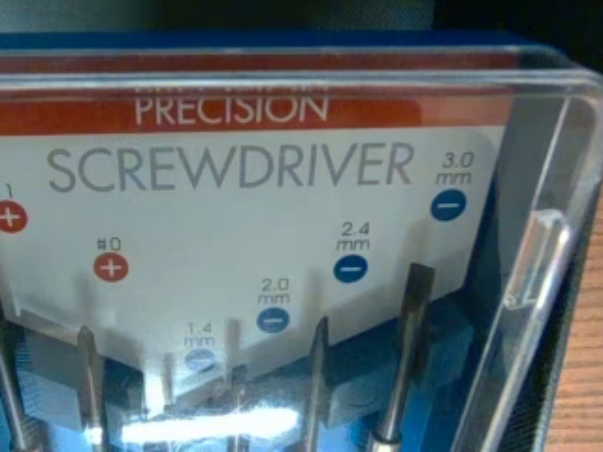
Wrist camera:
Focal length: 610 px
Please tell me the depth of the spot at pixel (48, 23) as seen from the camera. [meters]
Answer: 0.151 m
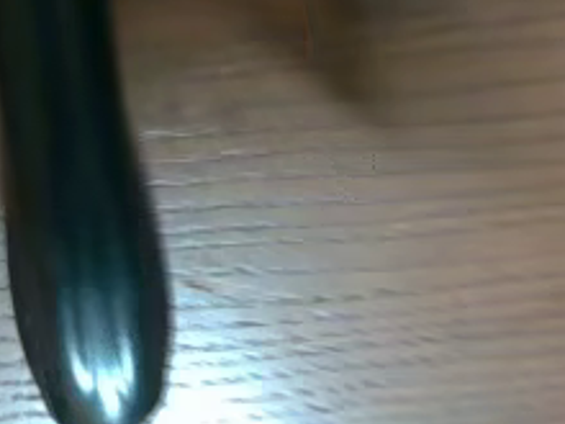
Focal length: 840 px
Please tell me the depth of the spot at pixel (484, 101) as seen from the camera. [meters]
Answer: 0.144 m
